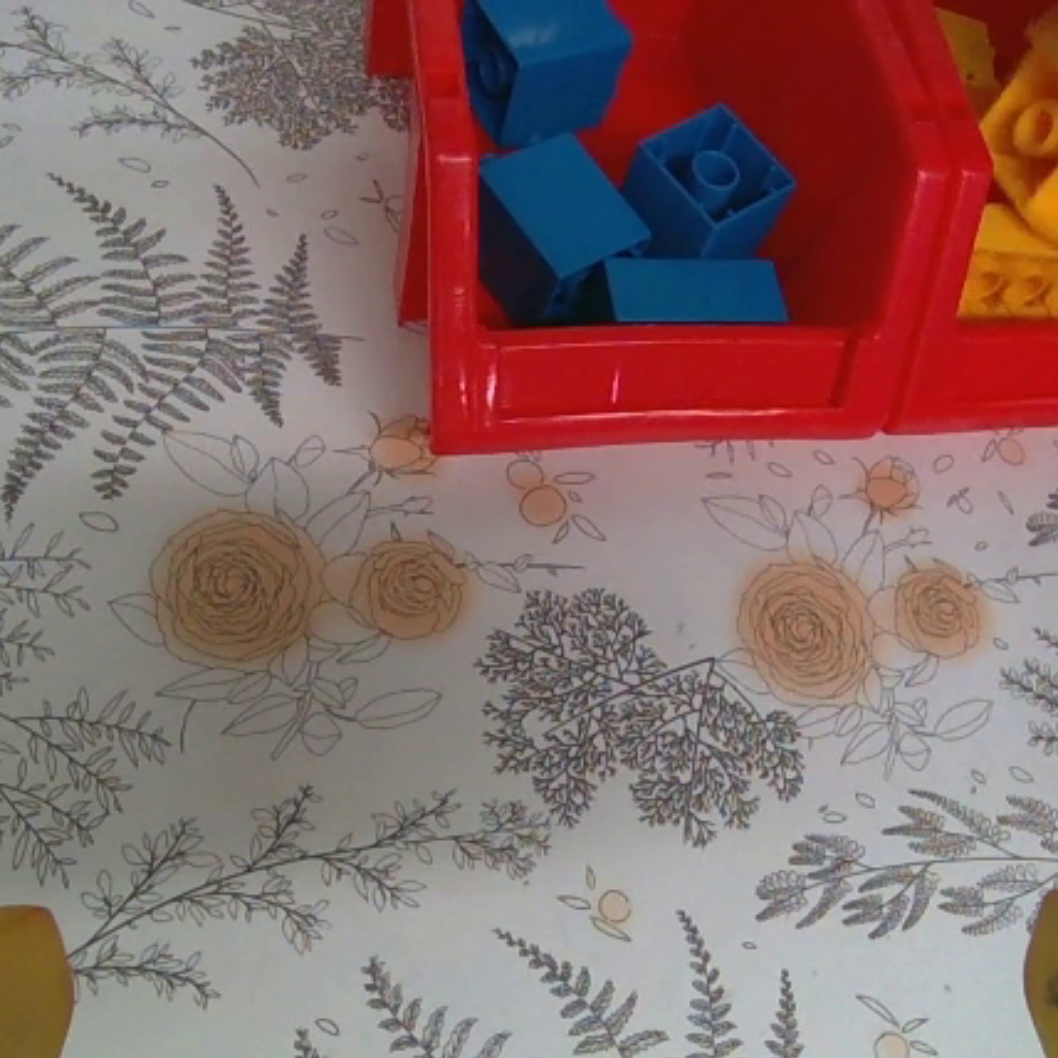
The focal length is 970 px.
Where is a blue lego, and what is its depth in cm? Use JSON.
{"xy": [708, 186], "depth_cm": 25.0}
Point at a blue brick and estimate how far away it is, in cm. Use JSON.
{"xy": [554, 216], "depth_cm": 24.8}
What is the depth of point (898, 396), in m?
0.248
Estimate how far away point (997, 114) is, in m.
0.279
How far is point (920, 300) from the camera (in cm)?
23.4
